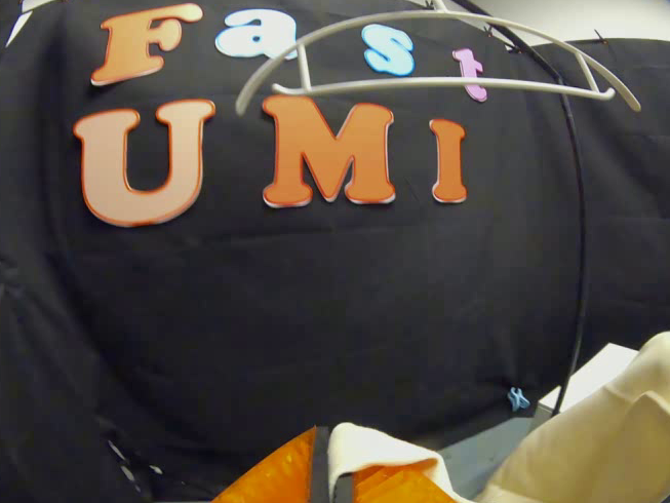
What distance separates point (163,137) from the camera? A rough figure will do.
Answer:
About 25 inches from the camera.
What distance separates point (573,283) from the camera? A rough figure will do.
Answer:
About 39 inches from the camera.
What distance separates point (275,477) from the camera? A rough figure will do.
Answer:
About 3 inches from the camera.
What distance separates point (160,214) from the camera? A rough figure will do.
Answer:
About 25 inches from the camera.
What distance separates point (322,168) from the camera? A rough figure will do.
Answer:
About 29 inches from the camera.
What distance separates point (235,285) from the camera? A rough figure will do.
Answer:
About 28 inches from the camera.
